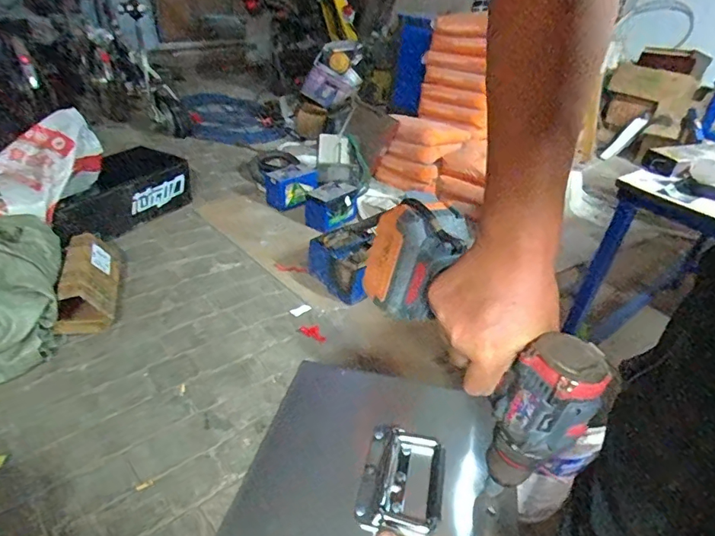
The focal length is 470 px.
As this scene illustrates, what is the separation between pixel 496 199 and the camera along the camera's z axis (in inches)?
14.97

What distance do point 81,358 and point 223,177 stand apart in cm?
154.1

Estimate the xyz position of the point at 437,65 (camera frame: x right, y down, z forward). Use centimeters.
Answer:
(42.7, -107.6, 253.2)

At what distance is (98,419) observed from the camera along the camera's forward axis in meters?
1.261

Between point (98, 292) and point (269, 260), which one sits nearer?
point (98, 292)

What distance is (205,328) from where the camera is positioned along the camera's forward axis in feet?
5.210

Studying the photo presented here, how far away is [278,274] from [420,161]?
112.7cm

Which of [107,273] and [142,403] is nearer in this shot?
[142,403]

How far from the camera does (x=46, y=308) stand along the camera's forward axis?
1.401 meters

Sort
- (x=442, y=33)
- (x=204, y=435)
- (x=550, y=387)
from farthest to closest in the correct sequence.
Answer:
1. (x=442, y=33)
2. (x=204, y=435)
3. (x=550, y=387)

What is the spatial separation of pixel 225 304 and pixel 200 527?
0.831 m

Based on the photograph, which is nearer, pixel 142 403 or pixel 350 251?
pixel 142 403

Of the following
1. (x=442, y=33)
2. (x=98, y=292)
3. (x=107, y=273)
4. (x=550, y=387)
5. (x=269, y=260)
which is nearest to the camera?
(x=550, y=387)

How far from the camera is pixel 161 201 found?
220.5 centimetres

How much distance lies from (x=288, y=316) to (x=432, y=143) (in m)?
1.348

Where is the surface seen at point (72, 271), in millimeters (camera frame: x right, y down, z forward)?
(-925, 11, 1527)

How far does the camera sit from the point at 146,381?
1.376m

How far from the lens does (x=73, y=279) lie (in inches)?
58.82

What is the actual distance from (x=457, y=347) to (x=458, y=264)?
70 millimetres

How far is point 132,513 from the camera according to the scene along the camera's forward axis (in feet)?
3.457

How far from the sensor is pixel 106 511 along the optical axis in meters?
1.051

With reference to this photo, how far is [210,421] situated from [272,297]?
59.1cm

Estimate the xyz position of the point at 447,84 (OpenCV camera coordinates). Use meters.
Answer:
(0.496, -1.013, 2.621)
